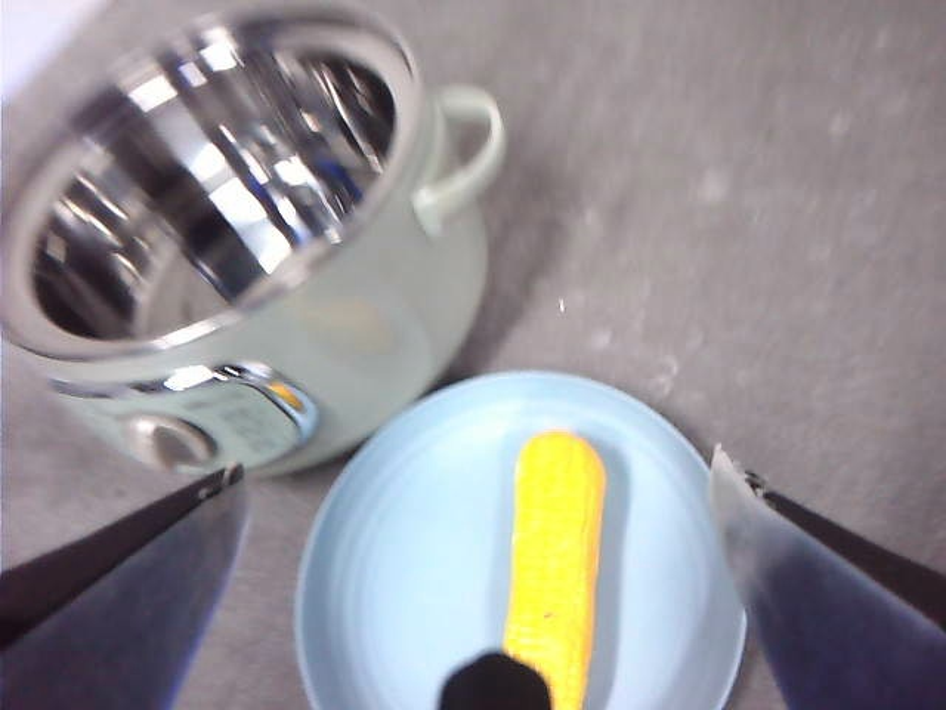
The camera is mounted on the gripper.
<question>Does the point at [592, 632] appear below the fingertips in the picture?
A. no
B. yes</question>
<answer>B.</answer>
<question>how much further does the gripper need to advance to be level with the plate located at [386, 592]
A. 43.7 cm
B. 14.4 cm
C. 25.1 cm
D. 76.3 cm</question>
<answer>B.</answer>
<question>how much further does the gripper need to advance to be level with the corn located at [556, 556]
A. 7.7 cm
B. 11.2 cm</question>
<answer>B.</answer>
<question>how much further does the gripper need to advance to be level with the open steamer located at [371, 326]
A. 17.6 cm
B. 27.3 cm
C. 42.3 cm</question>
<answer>A.</answer>
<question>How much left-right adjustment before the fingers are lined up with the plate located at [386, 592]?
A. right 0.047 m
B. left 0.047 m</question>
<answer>B.</answer>
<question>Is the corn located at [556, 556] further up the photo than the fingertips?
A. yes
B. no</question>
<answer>B.</answer>
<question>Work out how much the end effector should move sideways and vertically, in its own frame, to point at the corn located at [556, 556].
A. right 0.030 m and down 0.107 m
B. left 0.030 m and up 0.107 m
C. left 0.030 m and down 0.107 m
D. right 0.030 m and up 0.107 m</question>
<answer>A.</answer>
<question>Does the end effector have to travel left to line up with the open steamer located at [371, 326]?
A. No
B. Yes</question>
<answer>B.</answer>
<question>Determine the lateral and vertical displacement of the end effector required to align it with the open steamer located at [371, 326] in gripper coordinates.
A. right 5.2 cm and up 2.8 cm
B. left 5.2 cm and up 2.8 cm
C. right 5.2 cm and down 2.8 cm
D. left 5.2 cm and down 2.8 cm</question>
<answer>D.</answer>
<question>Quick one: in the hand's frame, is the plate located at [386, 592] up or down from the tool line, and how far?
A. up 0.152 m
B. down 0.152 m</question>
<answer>B.</answer>
